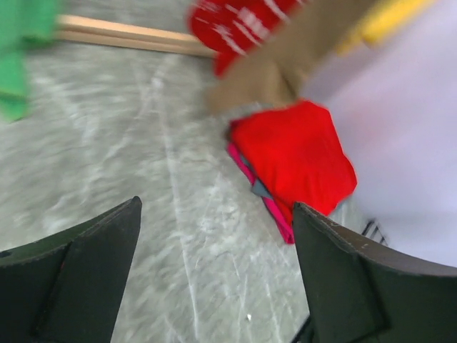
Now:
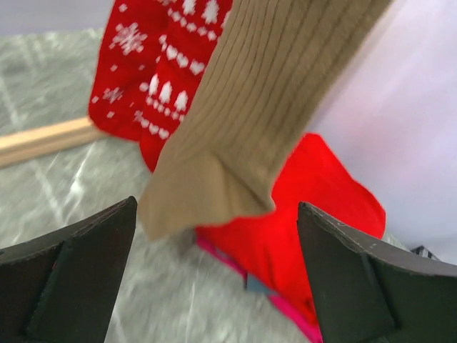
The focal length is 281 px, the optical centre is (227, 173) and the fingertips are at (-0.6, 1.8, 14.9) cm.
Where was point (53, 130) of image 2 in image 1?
[155, 33]
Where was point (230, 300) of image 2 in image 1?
[240, 192]
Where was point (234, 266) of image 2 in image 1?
[248, 172]
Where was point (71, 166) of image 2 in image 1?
[153, 66]
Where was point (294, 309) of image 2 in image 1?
[280, 211]
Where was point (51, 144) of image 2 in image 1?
[148, 43]
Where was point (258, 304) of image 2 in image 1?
[256, 202]
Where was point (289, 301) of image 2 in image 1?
[279, 204]
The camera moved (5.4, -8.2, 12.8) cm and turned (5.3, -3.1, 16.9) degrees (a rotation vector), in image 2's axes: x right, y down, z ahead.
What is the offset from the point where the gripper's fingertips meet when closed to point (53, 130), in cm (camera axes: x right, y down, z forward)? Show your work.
Match in image 1: (155, 33)
Lens distortion: small
With the camera's turn undone = (155, 33) rotated by (-5.3, 3.1, -16.9) degrees = (141, 89)
Parallax in x = 141 - 53 = 88 px
Pixels from centre = 141 - 227 = -86 px
Depth = (focal length * move right - pixels from centre * move ahead) / parallax = (281 * 5.4 - (-86) * 12.8) / 88 = (1517.4 - (-1100.8)) / 88 = 2618.2 / 88 = 29.8 cm
Right of the camera: about -18.7 cm
Down from the camera: about -4.6 cm
From the fingertips = (right, down, depth) - fingertips = (-18.7, -4.6, 29.8) - (-0.6, 1.8, 14.9) = (-18.1, -6.4, 14.9) cm
Between the fingers? no
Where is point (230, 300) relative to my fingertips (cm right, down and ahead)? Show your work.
Match in image 1: (240, 192)
Lens distortion: small
With the camera's turn undone = (240, 192) rotated by (-5.3, 3.1, -16.9) degrees = (264, 211)
Parallax in y = 211 - 300 = -89 px
Pixels from centre = 211 - 173 = 38 px
Depth = (focal length * move down - pixels from centre * move ahead) / parallax = (281 * (-8.2) - 38 * 12.8) / (-89) = (-2304.2 - 486.4) / (-89) = -2790.6 / (-89) = 31.4 cm
Right of the camera: about 0.4 cm
Down from the camera: about 14.3 cm
From the fingertips = (right, down, depth) - fingertips = (0.4, 14.3, 31.4) - (-0.6, 1.8, 14.9) = (1.0, 12.5, 16.5) cm
Between the fingers? no
